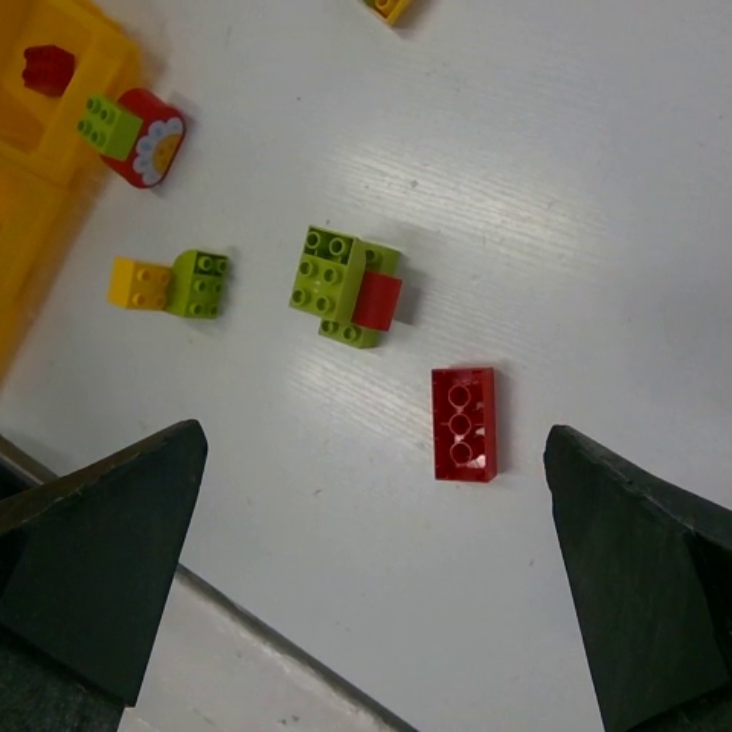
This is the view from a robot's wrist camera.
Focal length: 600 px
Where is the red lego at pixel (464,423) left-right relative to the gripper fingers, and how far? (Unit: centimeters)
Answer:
Right by 4.5 centimeters
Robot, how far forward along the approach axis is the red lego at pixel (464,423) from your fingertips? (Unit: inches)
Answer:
4.4 inches
